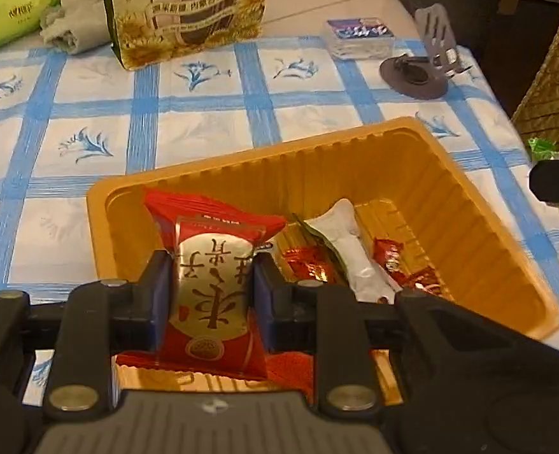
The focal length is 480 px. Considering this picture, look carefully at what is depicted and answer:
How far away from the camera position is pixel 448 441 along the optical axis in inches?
2.22

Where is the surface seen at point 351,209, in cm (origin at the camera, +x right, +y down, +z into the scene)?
(5.8, -1.3, 37.8)

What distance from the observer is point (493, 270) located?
0.325 metres

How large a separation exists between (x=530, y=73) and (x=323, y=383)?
2458mm

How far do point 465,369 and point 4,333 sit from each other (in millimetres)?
79

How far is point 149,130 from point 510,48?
7.728ft

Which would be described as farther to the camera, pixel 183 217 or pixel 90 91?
pixel 90 91

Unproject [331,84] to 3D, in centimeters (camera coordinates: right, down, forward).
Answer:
(6.1, -15.9, 51.8)

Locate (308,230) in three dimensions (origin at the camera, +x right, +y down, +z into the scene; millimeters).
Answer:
(22, 3, 359)

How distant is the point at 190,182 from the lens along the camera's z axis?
13.06 inches

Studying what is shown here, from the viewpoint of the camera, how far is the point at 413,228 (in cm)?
39.5

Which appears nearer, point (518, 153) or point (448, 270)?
point (448, 270)

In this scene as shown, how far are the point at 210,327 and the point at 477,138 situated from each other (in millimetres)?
430

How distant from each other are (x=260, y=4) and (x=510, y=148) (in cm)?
34.3

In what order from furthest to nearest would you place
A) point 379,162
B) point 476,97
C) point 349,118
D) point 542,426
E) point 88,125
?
point 476,97 → point 349,118 → point 88,125 → point 379,162 → point 542,426

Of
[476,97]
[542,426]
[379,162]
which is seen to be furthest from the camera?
[476,97]

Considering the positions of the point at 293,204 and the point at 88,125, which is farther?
the point at 88,125

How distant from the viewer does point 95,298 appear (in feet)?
0.297

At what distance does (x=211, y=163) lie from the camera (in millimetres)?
336

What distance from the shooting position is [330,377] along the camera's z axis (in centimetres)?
7.1

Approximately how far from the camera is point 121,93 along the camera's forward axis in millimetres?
478

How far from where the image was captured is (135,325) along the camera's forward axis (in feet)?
0.303

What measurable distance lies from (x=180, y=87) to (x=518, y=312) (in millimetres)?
399
